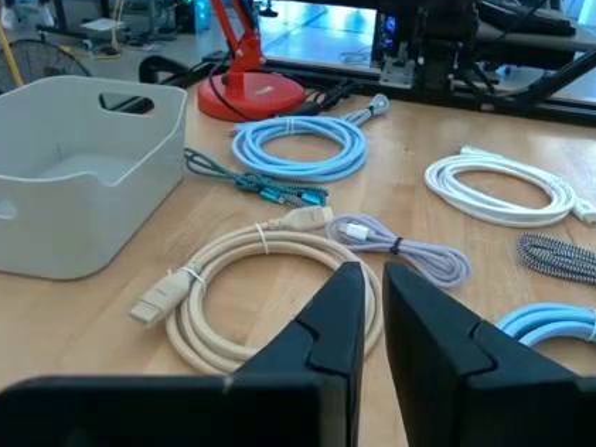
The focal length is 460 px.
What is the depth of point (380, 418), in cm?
23.9
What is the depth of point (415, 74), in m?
0.736
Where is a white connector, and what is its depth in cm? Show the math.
Location: (164, 296)
Opposite edges: (139, 320), (187, 272)
Apparent span = √((187 - 139)² + (320 - 272)²) = 68 px
Physical span ≈ 4.2 cm
Depth = focal length · physical span / apparent span = 460 · 4.2 / 68 = 28.4 cm
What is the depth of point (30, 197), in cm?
27.5
